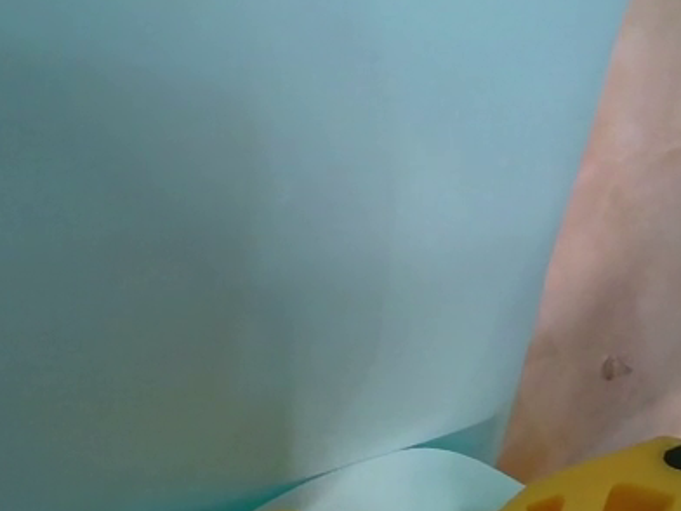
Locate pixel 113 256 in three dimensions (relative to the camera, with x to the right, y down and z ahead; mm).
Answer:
(-23, 0, 70)

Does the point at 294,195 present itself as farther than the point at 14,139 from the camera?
Yes

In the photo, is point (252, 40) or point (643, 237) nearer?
point (252, 40)

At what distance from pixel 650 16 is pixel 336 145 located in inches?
2.38

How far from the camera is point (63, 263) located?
0.067 meters

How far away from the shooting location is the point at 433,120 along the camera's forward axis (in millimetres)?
90

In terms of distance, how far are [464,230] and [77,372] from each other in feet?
0.188

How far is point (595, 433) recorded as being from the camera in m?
0.148

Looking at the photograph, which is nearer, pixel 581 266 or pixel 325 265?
pixel 325 265

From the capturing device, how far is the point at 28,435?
0.234 ft

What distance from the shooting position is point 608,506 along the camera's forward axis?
0.104 meters

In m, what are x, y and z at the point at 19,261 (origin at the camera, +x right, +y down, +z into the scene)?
(-0.031, 0.001, 0.065)

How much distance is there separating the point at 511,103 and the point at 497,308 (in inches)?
1.31

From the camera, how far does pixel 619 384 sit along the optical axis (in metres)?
0.146

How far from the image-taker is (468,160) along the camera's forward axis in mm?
97

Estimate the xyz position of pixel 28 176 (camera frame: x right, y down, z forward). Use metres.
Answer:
(-0.029, -0.007, 0.062)

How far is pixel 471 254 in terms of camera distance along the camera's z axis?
0.342 ft

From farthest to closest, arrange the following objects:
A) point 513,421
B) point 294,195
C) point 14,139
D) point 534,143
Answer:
1. point 513,421
2. point 534,143
3. point 294,195
4. point 14,139

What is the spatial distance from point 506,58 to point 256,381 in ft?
0.179

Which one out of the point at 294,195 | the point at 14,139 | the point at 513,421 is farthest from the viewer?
the point at 513,421

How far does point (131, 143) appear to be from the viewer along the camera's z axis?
67 mm

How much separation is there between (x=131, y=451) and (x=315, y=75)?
0.049 meters
